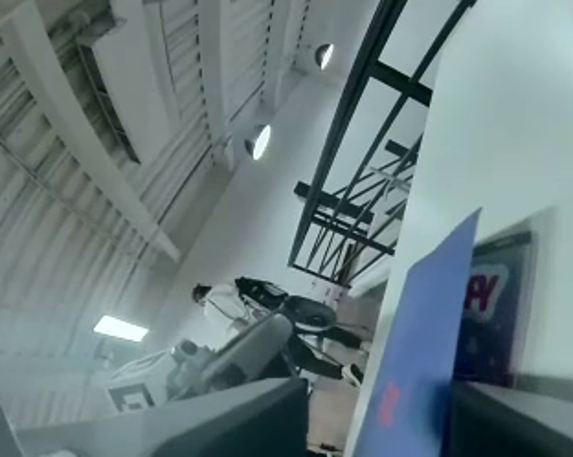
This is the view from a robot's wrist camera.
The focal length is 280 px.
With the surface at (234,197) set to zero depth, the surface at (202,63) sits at -5.7 feet.
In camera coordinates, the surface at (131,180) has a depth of 10.6 feet.
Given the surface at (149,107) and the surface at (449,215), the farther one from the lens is the surface at (149,107).
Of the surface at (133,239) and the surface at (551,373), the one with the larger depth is the surface at (133,239).
